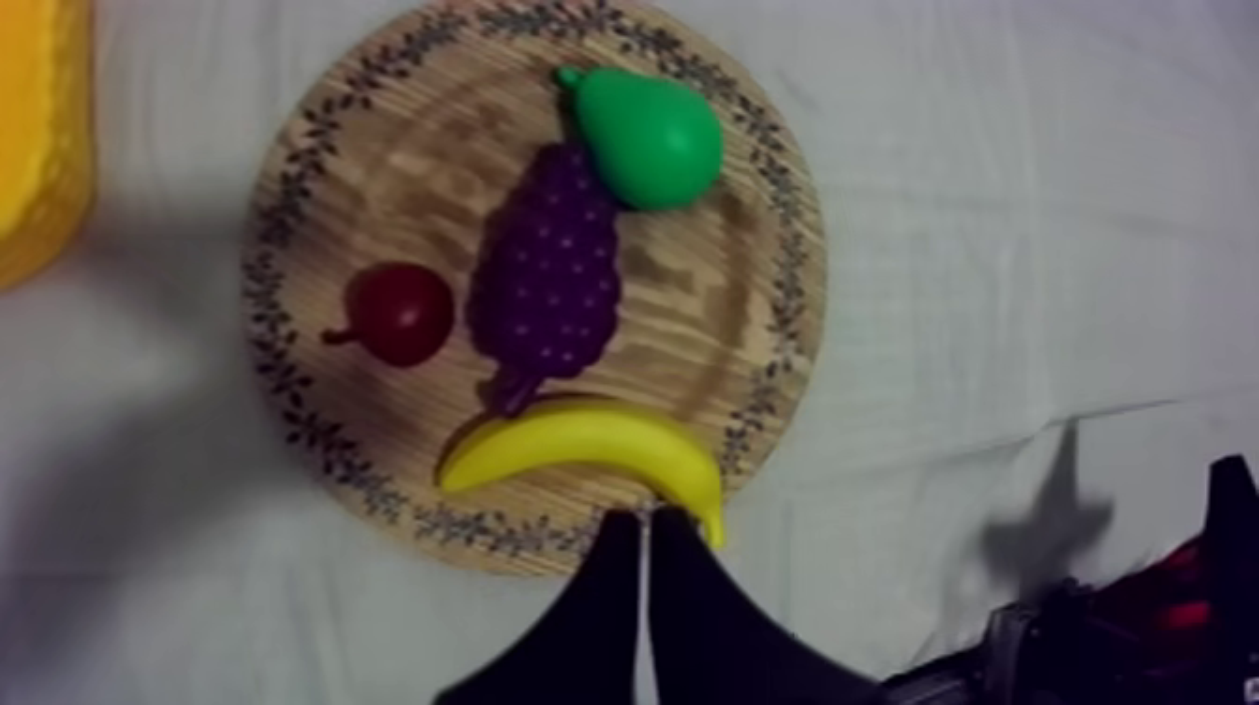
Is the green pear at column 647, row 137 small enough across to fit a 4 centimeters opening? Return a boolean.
false

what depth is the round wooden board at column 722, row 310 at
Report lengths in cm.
about 41.3 centimeters

